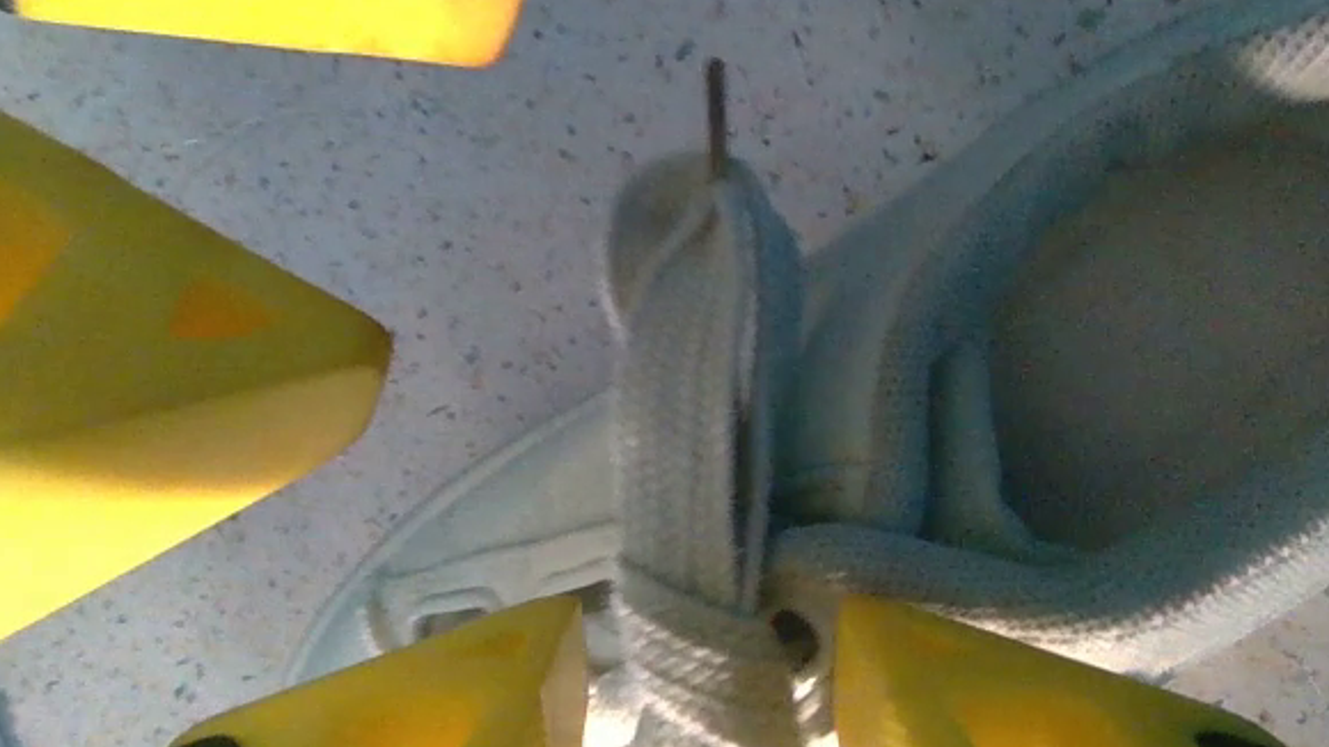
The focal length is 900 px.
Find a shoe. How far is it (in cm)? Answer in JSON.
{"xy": [1087, 404], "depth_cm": 15.4}
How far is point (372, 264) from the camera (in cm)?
23.8
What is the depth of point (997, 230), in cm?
10.3
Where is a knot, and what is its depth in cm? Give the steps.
Pixel: (709, 667)
Edges: (685, 729), (732, 609)
Span in pixels = sqrt((732 - 685)^2 + (729 - 609)^2) = 129 px
Real span: about 1.4 cm
Distance = focal length * real span / span in pixels = 900 * 1.4 / 129 = 9.8 cm
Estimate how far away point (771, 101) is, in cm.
19.6
